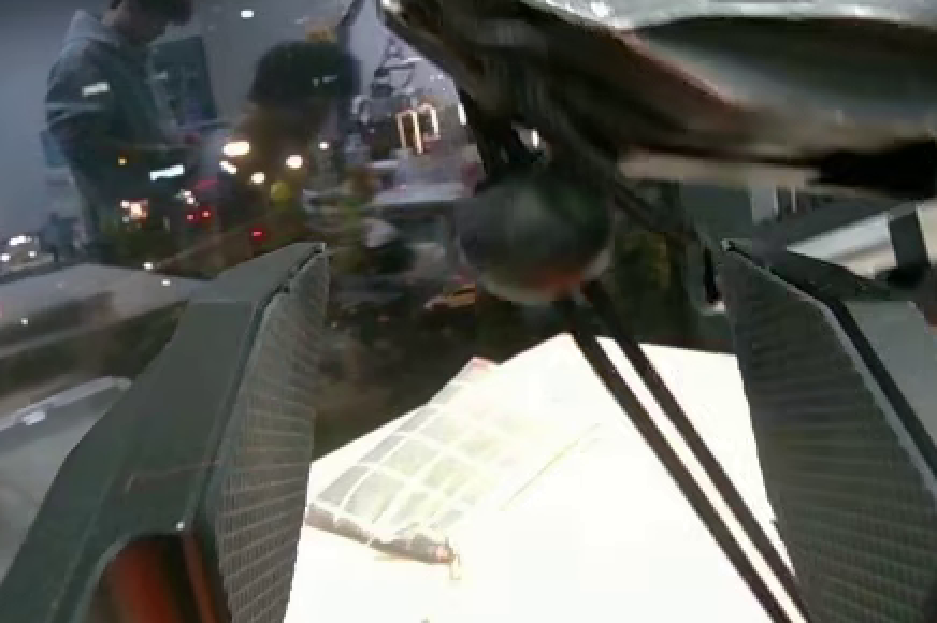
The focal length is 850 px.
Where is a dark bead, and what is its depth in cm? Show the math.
Pixel: (529, 230)
Edge pixels: (471, 272), (602, 193)
Size in pixels = √((602 − 471)² + (272 − 193)²) = 153 px
Physical size ≈ 1.7 cm
Depth = focal length × physical size ÷ size in pixels = 850 × 1.7 ÷ 153 = 9.4 cm
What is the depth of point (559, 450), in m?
0.61
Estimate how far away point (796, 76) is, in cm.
7.9
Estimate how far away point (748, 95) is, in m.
0.08
